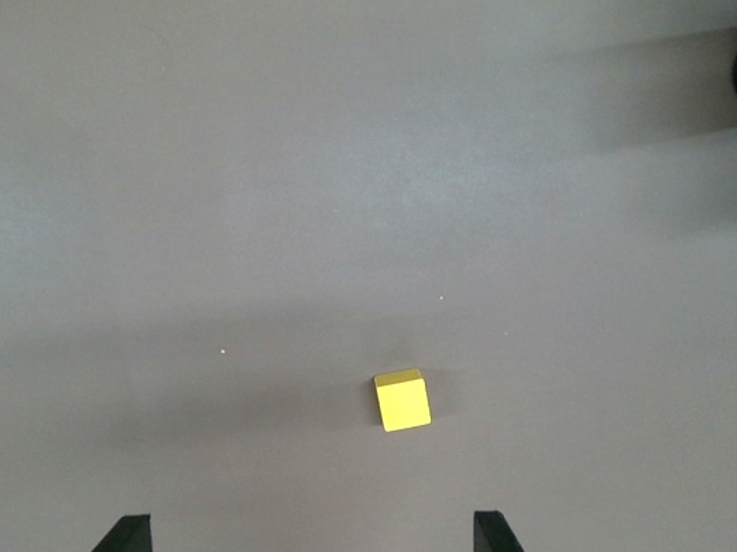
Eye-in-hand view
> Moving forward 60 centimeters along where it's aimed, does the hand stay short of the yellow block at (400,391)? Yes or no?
No.
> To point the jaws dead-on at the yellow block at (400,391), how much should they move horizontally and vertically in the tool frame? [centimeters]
Right by 6.7 centimeters / down by 5.6 centimeters.
